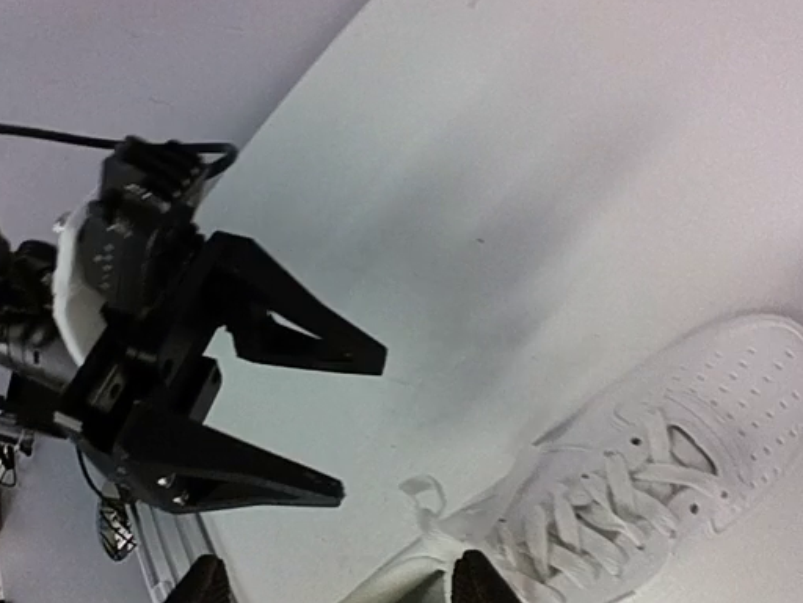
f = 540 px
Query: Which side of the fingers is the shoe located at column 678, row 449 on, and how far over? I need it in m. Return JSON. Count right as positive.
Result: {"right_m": 0.133}
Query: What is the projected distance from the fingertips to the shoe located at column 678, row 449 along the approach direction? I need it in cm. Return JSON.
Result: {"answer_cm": 7.6}
